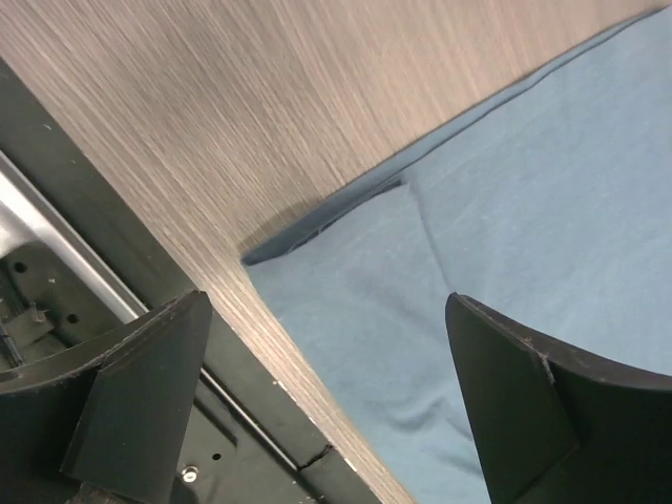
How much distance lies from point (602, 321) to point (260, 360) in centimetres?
31.0

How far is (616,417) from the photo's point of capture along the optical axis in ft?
0.204

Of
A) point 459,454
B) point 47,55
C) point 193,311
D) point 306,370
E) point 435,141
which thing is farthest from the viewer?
point 459,454

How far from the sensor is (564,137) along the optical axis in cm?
31.1

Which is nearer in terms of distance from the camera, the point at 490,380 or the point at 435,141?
the point at 490,380

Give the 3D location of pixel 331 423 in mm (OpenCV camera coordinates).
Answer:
(-5, 134, 325)

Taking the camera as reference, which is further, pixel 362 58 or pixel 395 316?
pixel 395 316

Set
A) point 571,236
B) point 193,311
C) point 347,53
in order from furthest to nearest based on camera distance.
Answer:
point 571,236 → point 347,53 → point 193,311

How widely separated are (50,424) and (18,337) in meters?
0.230

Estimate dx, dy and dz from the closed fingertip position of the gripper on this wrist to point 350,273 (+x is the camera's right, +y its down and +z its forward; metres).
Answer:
(0.013, -0.005, 0.144)

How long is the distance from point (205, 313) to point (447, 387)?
0.262m

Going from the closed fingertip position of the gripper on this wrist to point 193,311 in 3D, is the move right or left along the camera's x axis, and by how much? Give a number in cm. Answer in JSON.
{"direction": "left", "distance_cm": 4.3}

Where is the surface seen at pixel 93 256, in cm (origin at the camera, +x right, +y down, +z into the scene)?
(-14.9, 0.2, 25.1)

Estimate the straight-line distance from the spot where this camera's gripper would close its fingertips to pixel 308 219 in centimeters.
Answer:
13.3

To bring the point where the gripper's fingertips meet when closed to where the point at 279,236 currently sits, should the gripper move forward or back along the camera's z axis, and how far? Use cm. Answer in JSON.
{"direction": "forward", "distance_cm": 12.4}

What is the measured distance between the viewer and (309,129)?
0.850 feet

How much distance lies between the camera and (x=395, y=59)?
261mm

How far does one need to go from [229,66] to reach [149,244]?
0.118 meters

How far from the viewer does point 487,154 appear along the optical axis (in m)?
0.297

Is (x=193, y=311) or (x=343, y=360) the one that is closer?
(x=193, y=311)

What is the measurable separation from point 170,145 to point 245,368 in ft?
0.520

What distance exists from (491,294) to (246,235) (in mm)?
200

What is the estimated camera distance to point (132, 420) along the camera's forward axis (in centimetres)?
9.3

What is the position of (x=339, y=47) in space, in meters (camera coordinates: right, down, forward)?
(0.002, -0.126, 0.250)

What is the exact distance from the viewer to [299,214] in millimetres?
272

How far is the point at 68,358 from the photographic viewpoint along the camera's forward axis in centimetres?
8.7

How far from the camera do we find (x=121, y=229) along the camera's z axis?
0.250 m
